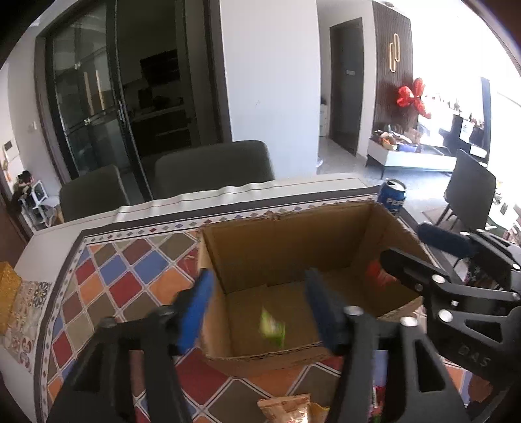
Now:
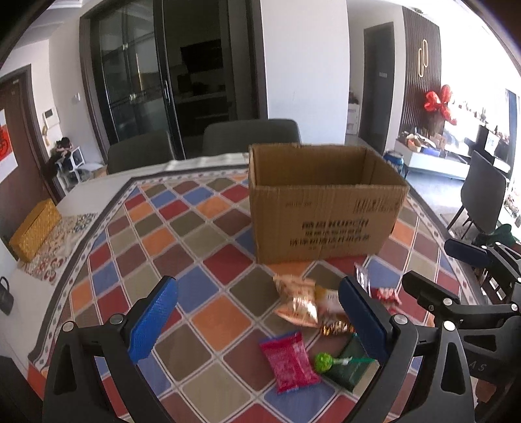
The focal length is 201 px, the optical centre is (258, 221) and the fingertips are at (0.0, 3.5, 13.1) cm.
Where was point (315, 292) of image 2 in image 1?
[310, 408]
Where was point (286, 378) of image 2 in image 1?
out of view
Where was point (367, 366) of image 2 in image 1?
out of view
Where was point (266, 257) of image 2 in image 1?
[243, 373]
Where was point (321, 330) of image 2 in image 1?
out of view
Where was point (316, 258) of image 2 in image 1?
[308, 362]
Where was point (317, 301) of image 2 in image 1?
[314, 420]
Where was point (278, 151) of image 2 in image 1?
[242, 227]
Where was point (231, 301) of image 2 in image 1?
[212, 422]
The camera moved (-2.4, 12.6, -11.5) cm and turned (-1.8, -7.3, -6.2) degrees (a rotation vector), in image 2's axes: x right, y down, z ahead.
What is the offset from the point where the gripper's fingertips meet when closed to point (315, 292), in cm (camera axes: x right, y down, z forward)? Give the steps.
Same point in image 1: (310, 408)
Lens distortion: too large to triangulate
Estimated depth ≈ 26.9 cm
Right of the camera ≈ 8.2 cm
Down from the camera ≈ 10.3 cm
Offset = (right, down, depth) − fingertips = (8.2, 10.3, 26.9) − (0.0, 3.5, 13.1) = (8.2, 6.8, 13.8) cm
Between the fingers? no
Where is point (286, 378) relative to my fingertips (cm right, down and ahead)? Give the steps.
Same point in image 1: out of view, so can't triangulate
Estimated depth ≈ 18.0 cm
Right of the camera ≈ 3.4 cm
Down from the camera ≈ 18.4 cm
Offset = (right, down, depth) − fingertips = (3.4, 18.4, 18.0) − (0.0, 3.5, 13.1) = (3.4, 14.9, 4.9) cm
Between the fingers? no
